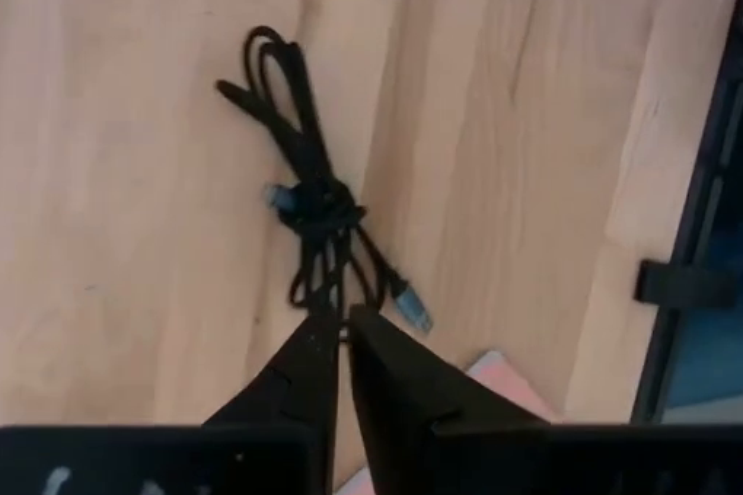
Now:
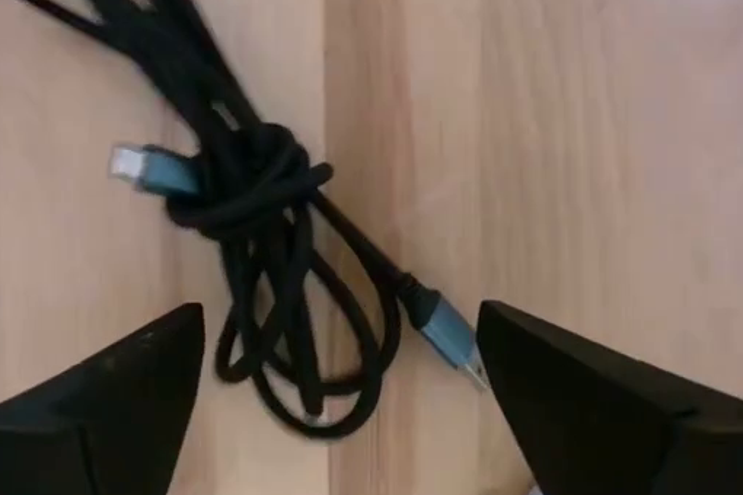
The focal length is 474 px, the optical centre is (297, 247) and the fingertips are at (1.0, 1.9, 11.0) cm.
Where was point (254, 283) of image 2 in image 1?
[313, 258]
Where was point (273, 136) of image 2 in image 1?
[340, 190]
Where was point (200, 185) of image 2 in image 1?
[296, 207]
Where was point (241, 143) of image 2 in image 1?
[322, 186]
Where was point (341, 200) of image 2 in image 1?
[368, 226]
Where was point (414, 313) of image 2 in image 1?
[394, 289]
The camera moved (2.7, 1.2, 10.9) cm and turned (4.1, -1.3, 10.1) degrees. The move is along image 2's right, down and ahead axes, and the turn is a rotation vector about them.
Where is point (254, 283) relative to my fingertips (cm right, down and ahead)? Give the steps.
Same point in image 1: (313, 258)
Lens distortion: small
With the camera's turn undone = (313, 258) rotated by (-4.1, 1.3, -10.1) degrees = (328, 288)
Parallax in x = 328 - 254 = 74 px
Pixels from centre = 328 - 297 = 31 px
Depth = (focal length * move right - pixels from centre * move ahead) / parallax = (474 * 2.7 - 31 * 10.9) / 74 = (1279.8 - 337.9) / 74 = 941.9 / 74 = 12.7 cm
Right of the camera = (x - centre x) * depth / focal length = (254 - 297) * 12.7 / 474 = -1.2 cm
Down from the camera = (y - centre y) * depth / focal length = (283 - 247) * 12.7 / 474 = 1.0 cm
Offset = (right, down, depth) - fingertips = (-1.2, 1.0, 12.7) - (1.0, 1.9, 11.0) = (-2.2, -0.9, 1.7) cm
If I closed now, would that point be between the fingertips? no
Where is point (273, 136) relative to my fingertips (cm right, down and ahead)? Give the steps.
Same point in image 1: (340, 190)
Lens distortion: small
With the camera's turn undone = (340, 190) rotated by (-4.1, 1.3, -10.1) degrees = (343, 216)
Parallax in y = 216 - 136 = 80 px
Pixels from centre = 216 - 247 = -31 px
Depth = (focal length * move down - pixels from centre * move ahead) / parallax = (474 * 1.2 - (-31) * 10.9) / 80 = (568.8 - (-337.9)) / 80 = 906.7 / 80 = 11.3 cm
Right of the camera = (x - centre x) * depth / focal length = (273 - 297) * 11.3 / 474 = -0.6 cm
Down from the camera = (y - centre y) * depth / focal length = (136 - 247) * 11.3 / 474 = -2.6 cm
Offset = (right, down, depth) - fingertips = (-0.6, -2.6, 11.3) - (1.0, 1.9, 11.0) = (-1.6, -4.5, 0.3) cm
If I closed now, would that point be between the fingertips? no
